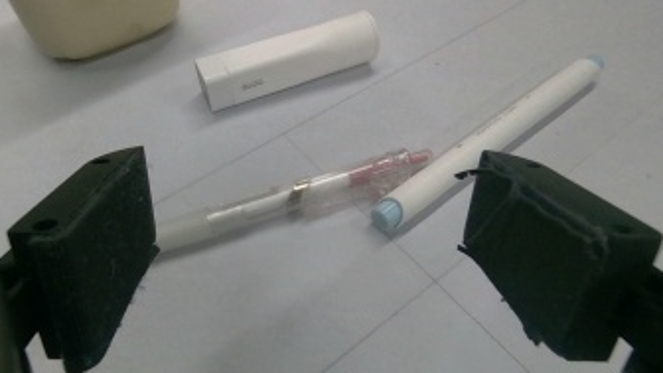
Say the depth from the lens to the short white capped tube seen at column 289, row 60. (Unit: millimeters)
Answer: 198 millimeters
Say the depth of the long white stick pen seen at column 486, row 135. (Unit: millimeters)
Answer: 179 millimeters
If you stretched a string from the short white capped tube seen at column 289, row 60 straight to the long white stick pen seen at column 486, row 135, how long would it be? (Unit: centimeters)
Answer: 9 centimeters
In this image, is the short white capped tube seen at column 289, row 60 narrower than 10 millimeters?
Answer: No
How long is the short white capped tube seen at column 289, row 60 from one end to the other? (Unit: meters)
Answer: 0.09 meters
